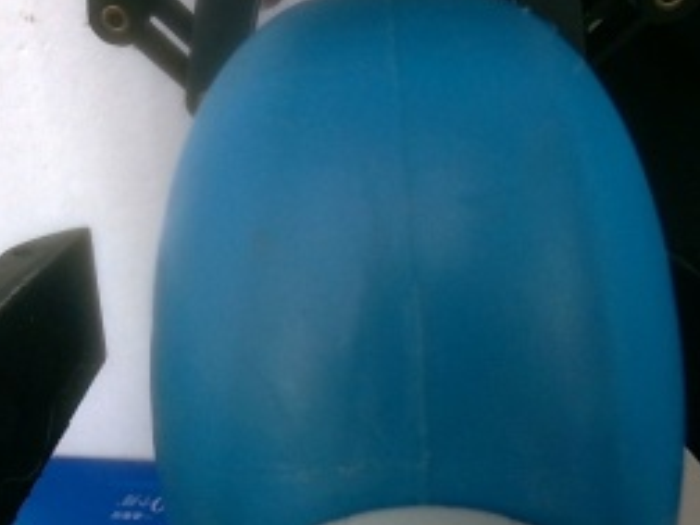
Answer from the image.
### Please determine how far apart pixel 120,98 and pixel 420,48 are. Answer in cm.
approx. 19.8 cm

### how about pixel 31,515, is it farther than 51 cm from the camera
no

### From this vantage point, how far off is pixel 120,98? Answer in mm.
approx. 231 mm

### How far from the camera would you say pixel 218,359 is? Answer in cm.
approx. 6.1 cm

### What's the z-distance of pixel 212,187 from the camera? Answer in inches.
approx. 2.5 in

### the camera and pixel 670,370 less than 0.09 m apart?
yes

